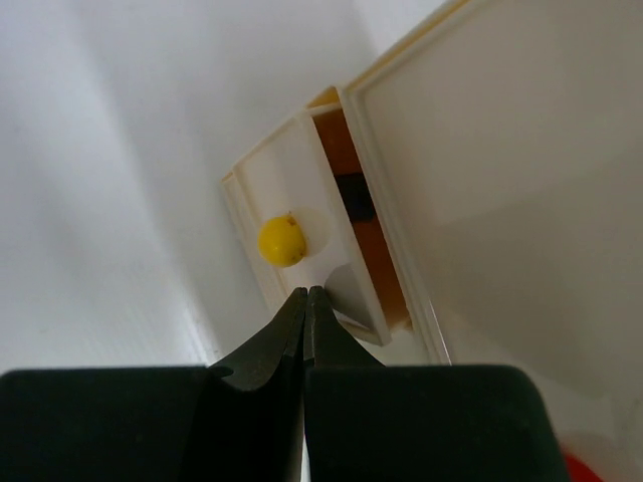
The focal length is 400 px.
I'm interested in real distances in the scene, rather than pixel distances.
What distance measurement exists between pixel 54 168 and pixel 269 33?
16.3 centimetres

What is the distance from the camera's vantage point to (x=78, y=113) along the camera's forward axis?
0.727 ft

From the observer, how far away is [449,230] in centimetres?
9.8

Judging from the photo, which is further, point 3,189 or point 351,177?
point 3,189

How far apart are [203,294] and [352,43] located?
0.217m

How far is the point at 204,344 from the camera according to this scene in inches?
9.80

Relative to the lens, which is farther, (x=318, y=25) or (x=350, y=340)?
(x=318, y=25)

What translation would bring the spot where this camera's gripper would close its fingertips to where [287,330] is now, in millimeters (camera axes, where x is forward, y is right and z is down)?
(-50, -4, 3)

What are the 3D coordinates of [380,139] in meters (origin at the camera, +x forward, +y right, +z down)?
(0.107, 0.015, -0.028)

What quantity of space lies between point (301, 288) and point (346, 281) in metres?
0.017

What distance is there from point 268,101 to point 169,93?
0.065 meters

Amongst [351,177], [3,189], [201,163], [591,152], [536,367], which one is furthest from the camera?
[201,163]

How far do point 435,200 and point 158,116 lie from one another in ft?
0.664

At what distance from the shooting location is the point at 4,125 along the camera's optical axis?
20.6cm

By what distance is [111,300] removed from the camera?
22.6 cm

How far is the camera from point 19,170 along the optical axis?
0.684 ft

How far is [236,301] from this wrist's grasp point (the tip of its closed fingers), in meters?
0.123

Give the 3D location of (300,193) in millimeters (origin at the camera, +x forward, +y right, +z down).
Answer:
(144, -8, -18)

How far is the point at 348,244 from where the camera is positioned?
0.421 feet

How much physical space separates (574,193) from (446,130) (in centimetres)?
3.0

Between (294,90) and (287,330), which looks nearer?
(287,330)

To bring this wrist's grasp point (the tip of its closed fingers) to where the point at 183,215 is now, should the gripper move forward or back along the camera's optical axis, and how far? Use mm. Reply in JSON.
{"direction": "forward", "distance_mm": 96}

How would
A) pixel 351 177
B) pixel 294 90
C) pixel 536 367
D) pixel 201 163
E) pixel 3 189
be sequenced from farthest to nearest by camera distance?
pixel 294 90
pixel 201 163
pixel 3 189
pixel 351 177
pixel 536 367

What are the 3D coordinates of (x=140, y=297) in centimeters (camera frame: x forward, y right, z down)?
(23.3, -10.8, 3.2)

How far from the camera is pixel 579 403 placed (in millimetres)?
85

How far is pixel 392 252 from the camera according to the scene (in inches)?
4.68

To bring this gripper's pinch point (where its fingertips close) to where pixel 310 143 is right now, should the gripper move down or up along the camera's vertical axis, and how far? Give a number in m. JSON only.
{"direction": "up", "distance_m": 0.051}
